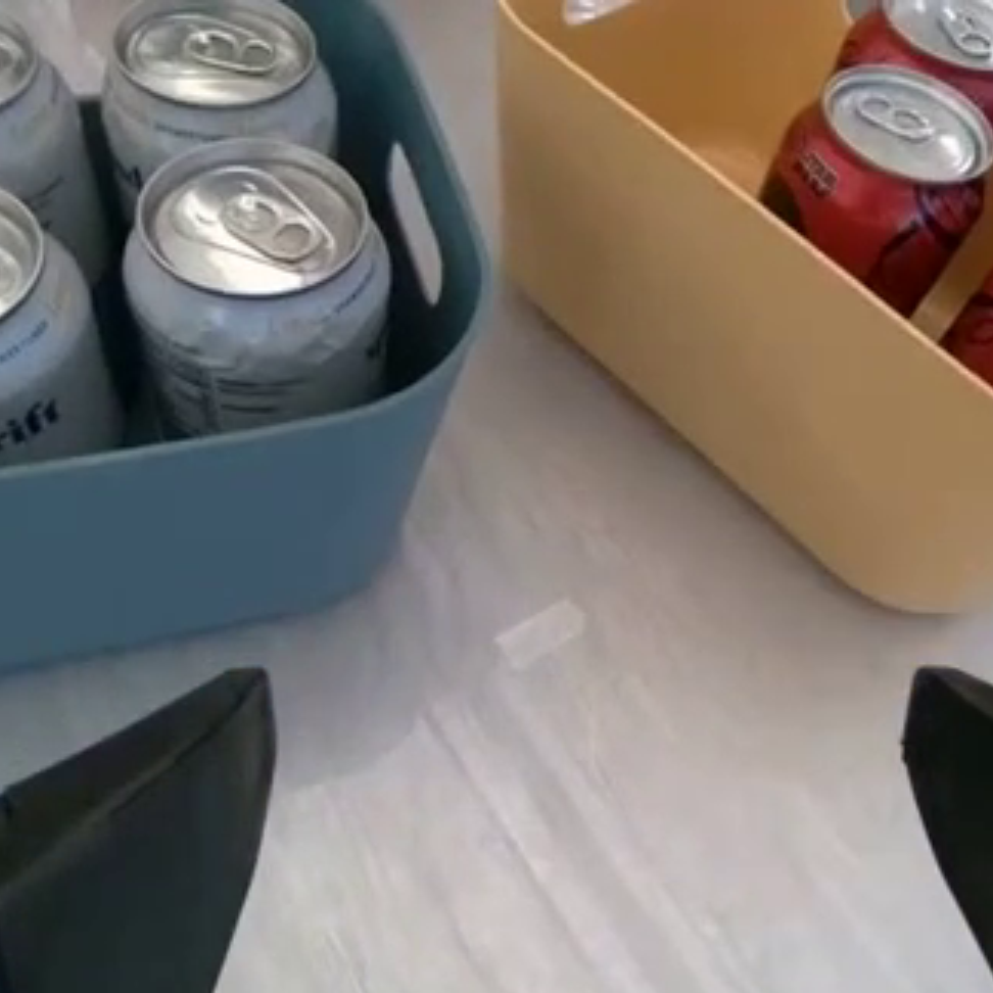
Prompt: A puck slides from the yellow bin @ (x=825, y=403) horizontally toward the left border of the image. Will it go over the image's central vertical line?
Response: yes

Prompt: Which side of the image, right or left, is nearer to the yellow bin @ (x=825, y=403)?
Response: right

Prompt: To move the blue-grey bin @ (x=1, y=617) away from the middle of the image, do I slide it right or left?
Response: left

